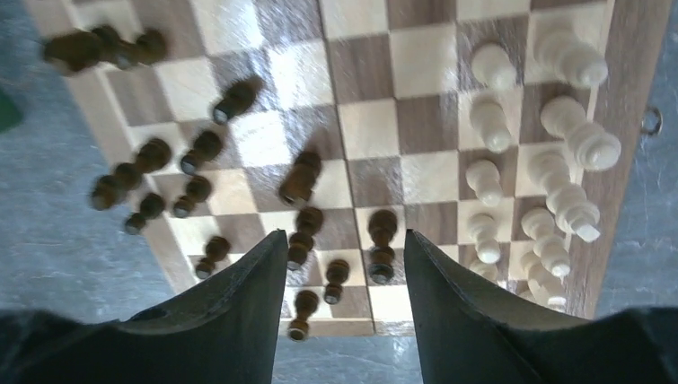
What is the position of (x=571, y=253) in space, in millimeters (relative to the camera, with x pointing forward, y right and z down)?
(219, 136, 36)

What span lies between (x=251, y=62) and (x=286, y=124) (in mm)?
34

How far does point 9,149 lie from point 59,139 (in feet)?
0.138

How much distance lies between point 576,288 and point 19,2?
0.359 metres

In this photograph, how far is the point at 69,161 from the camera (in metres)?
0.266

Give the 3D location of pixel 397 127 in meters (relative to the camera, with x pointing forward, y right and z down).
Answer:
(0.194, 0.030, -0.032)

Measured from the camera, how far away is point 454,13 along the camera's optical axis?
16.4 cm

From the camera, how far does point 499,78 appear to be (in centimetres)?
15.0

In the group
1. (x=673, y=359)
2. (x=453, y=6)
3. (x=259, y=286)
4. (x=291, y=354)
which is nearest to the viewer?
(x=673, y=359)

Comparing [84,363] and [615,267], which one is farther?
[615,267]

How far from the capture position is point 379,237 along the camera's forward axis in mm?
208

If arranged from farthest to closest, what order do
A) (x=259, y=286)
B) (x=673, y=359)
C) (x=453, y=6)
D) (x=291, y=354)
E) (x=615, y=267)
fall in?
(x=291, y=354) → (x=615, y=267) → (x=453, y=6) → (x=259, y=286) → (x=673, y=359)

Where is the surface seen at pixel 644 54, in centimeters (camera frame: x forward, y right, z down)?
(16.2, 13.2, -6.0)

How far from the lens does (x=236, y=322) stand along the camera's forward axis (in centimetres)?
8.2

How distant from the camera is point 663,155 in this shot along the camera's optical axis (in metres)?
0.207

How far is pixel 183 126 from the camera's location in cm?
21.1

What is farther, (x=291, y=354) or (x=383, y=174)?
(x=291, y=354)

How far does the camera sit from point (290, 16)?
17.4 centimetres

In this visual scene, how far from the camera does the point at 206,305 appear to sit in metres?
0.080

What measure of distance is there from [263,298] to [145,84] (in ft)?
0.492

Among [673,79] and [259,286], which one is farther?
[673,79]

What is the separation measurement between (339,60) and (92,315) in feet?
1.087

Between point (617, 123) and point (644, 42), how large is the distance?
0.036 meters
